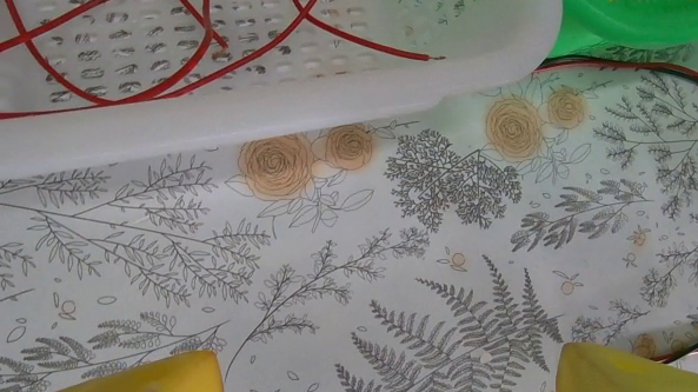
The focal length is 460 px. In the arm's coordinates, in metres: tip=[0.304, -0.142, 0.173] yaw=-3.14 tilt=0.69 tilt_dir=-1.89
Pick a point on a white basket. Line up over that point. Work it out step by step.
White basket: pixel (472, 48)
Going straight down, the gripper lands at: (313, 323)
Offset right in the picture ≈ 0.048 m
Offset up in the picture ≈ 0.107 m
Picture right, in the arm's axes = (cos(yaw), sin(yaw)) = (cos(-3.14), sin(-3.14)) = (-1.000, -0.002)
Picture up, in the arm's axes = (-sin(yaw), cos(yaw)) = (0.002, -1.000)
Move = offset right × picture right + offset up × picture up = 0.048 × (-1.000, -0.002) + 0.107 × (0.002, -1.000) = (-0.048, -0.107) m
New position = tip + move = (0.304, -0.142) + (-0.048, -0.107) = (0.256, -0.249) m
Distance to move = √((-0.048)² + (-0.107)²) = 0.117 m
Lined up to begin with (within 0.02 m)? 0.117 ≥ 0.02, so no
